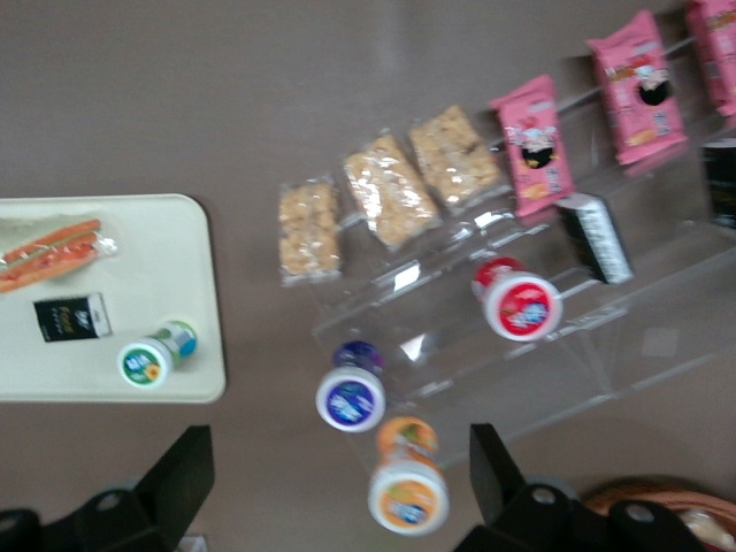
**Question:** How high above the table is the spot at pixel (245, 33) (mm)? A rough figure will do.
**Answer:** 0 mm.

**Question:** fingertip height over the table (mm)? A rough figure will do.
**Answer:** 375 mm.

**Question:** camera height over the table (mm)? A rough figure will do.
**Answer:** 512 mm.

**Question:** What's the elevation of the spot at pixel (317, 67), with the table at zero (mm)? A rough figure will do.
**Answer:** 0 mm.

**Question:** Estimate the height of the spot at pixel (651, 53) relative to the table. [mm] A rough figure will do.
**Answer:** 68 mm.

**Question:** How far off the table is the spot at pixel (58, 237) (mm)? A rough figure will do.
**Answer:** 52 mm.

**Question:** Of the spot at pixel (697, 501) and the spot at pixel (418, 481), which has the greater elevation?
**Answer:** The spot at pixel (418, 481).

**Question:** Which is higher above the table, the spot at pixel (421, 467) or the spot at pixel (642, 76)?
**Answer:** The spot at pixel (421, 467).

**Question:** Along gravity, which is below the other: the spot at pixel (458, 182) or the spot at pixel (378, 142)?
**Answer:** The spot at pixel (378, 142).

